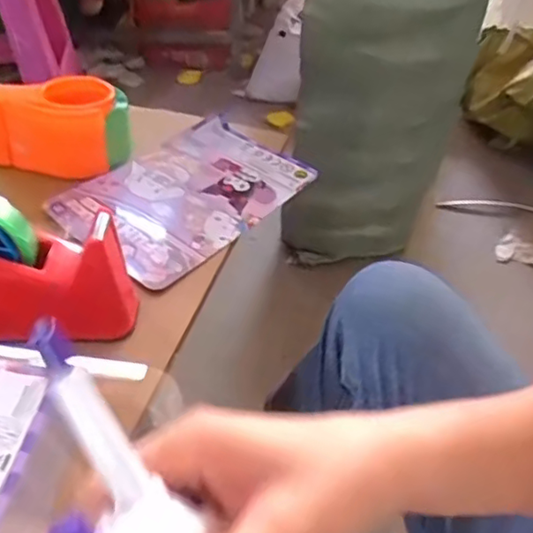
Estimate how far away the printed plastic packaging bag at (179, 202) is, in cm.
62.4
